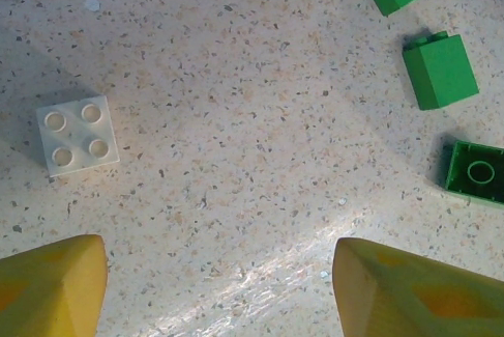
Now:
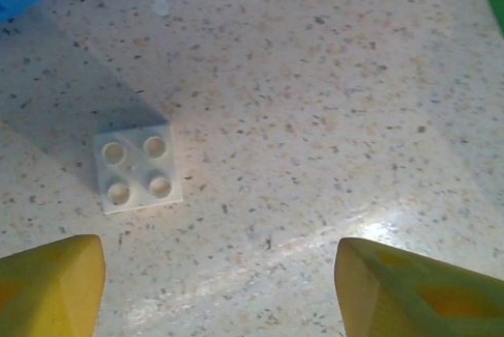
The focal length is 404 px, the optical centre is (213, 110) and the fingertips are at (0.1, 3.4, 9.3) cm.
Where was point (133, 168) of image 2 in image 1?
[73, 134]
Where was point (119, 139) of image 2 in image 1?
[59, 109]
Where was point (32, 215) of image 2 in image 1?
out of view
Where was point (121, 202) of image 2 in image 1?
[64, 164]
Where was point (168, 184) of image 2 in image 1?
[105, 144]
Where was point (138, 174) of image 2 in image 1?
[78, 140]
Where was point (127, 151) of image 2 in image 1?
[67, 119]
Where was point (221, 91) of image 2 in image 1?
[150, 71]
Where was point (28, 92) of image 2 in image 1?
out of view
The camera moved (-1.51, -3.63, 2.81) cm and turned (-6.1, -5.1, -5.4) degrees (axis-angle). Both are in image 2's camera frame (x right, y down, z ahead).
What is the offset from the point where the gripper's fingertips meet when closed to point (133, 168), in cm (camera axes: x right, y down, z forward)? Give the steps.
In image 1: (73, 134)
Lens distortion: small
Corrected for the turn = (73, 134) rotated by (6.1, 5.1, 5.4) degrees = (112, 80)
Shift in y = 80 − 168 = -88 px
Pixels from centre = 80 − 110 = -30 px
Depth = (focal length × move down − pixels from centre × move ahead) ÷ shift = (404 × (-3.63) − (-30) × 2.81) ÷ (-88) = (-1466.52 − (-84.3)) ÷ (-88) = -1382.22 ÷ (-88) = 15.7 cm
Right of the camera = (x − centre x) × depth ÷ focal length = (133 − 213) × 15.7 ÷ 404 = -3.1 cm
Down from the camera = (y − centre y) × depth ÷ focal length = (168 − 110) × 15.7 ÷ 404 = 2.3 cm
From the fingertips = (right, down, depth) − fingertips = (-3.1, 2.3, 15.7) − (0.1, 3.4, 9.3) = (-3.2, -1.1, 6.4) cm
Is that point where the fingertips would close? no
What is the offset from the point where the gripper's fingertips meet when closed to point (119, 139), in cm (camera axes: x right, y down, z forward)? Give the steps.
In image 1: (59, 109)
Lens distortion: small
Corrected for the turn = (59, 109) rotated by (6.1, 5.1, 5.4) degrees = (101, 54)
Shift in y = 54 − 139 = -85 px
Pixels from centre = 54 − 110 = -56 px
Depth = (focal length × move down − pixels from centre × move ahead) ÷ shift = (404 × (-3.63) − (-56) × 2.81) ÷ (-85) = (-1466.52 − (-157.36)) ÷ (-85) = -1309.16 ÷ (-85) = 15.4 cm
Right of the camera = (x − centre x) × depth ÷ focal length = (119 − 213) × 15.4 ÷ 404 = -3.6 cm
Down from the camera = (y − centre y) × depth ÷ focal length = (139 − 110) × 15.4 ÷ 404 = 1.1 cm
From the fingertips = (right, down, depth) − fingertips = (-3.6, 1.1, 15.4) − (0.1, 3.4, 9.3) = (-3.7, -2.3, 6.1) cm
Is that point where the fingertips would close? no
